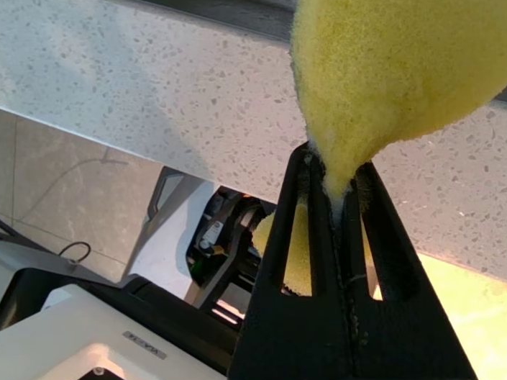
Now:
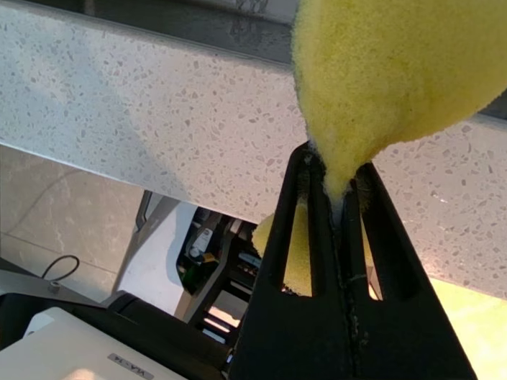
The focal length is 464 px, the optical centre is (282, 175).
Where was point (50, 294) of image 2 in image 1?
[68, 271]
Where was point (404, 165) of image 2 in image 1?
[427, 150]
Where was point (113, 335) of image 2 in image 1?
[128, 314]
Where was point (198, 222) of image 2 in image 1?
[209, 214]
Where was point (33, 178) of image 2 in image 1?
[47, 165]
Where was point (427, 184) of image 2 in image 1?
[449, 169]
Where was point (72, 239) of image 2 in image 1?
[83, 228]
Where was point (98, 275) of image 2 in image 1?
[107, 264]
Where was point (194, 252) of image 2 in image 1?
[204, 244]
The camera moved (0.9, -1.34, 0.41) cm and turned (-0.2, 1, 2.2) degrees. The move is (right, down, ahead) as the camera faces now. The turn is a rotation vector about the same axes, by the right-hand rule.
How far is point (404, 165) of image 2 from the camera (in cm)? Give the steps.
In image 1: (427, 150)
Lens distortion: small
Without the rotation = (427, 150) rotated by (0.2, -1, -2.2) degrees = (417, 143)
Disparity in y = 143 - 165 = -22 px
Pixels from centre = 143 - 175 = -32 px
Depth = (focal length · move down - pixels from centre · move ahead) / disparity = (464 · (-1.34) - (-32) · 0.41) / (-22) = (-621.76 - (-13.12)) / (-22) = -608.64 / (-22) = 27.7 cm
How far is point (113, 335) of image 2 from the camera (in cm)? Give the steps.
In image 1: (128, 314)
Lens distortion: small
Without the rotation = (128, 314) rotated by (0.2, -1, -2.2) degrees = (125, 319)
Disparity in y = 319 - 335 = -16 px
Pixels from centre = 319 - 175 = 144 px
Depth = (focal length · move down - pixels from centre · move ahead) / disparity = (464 · (-1.34) - 144 · 0.41) / (-16) = (-621.76 - 59.04) / (-16) = -680.8 / (-16) = 42.5 cm
